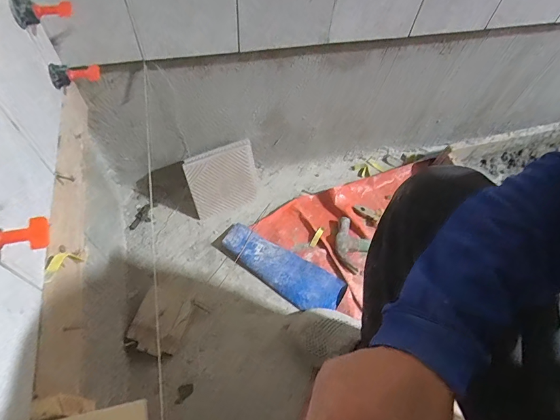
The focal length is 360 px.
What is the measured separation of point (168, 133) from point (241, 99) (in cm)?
16.8

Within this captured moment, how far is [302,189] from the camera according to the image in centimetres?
92.0

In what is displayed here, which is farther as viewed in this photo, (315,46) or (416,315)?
(315,46)

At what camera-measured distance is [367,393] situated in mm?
215

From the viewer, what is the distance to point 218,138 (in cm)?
78.9

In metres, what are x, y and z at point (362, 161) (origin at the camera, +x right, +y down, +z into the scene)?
(0.216, -0.127, 0.962)

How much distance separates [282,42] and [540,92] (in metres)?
0.841

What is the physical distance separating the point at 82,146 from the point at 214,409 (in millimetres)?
512

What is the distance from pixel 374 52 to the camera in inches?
26.52

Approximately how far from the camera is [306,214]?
877 mm

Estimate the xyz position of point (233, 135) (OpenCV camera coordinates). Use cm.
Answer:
(-10.2, -16.1, 79.3)

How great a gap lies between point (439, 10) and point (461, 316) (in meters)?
0.606

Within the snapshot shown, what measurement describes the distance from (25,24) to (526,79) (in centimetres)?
107.2

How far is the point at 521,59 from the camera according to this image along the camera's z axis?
0.839 meters

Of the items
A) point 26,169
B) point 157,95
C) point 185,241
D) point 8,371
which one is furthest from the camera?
point 185,241

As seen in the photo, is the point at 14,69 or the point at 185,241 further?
the point at 185,241

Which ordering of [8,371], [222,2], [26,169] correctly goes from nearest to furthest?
[8,371]
[26,169]
[222,2]

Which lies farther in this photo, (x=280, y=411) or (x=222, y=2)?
(x=280, y=411)

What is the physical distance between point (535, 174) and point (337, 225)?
54.0 centimetres

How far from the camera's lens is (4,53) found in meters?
0.380

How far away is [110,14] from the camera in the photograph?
504 mm

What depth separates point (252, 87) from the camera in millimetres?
684

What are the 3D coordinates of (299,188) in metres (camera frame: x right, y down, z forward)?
(0.050, -0.054, 0.921)
